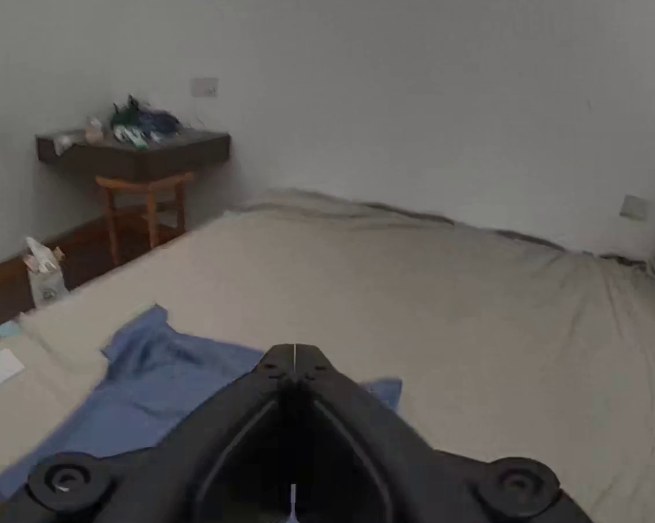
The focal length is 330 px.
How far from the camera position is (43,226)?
1.390 m

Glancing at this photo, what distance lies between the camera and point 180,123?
5.063 feet

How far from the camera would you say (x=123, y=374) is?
47.0 centimetres

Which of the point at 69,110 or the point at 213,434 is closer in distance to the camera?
the point at 213,434

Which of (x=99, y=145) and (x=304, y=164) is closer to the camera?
(x=99, y=145)

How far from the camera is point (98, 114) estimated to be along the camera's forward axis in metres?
1.508

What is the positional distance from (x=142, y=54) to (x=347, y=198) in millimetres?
1469

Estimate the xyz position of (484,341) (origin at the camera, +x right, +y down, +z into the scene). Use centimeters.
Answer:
(34.8, 18.8, 67.9)

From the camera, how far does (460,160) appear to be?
125.8 centimetres

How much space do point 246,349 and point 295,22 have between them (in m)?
1.352

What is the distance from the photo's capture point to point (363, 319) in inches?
28.48

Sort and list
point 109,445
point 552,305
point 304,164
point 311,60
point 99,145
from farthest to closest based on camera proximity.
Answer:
point 304,164 > point 311,60 > point 99,145 > point 552,305 > point 109,445

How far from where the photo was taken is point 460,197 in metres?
1.327

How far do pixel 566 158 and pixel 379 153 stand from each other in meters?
0.826

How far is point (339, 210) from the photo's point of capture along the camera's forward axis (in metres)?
1.326

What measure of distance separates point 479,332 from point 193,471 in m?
0.767

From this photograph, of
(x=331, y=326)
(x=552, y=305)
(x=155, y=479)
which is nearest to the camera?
(x=155, y=479)

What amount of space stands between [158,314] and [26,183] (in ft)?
4.780

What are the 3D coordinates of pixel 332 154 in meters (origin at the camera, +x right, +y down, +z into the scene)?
(0.029, -0.476, 1.406)

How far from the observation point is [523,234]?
4.268 feet

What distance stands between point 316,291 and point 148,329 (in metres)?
0.397

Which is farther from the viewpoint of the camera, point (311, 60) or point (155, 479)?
point (311, 60)

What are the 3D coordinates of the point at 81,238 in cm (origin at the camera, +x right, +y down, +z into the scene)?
(-151.4, -8.5, 166.0)
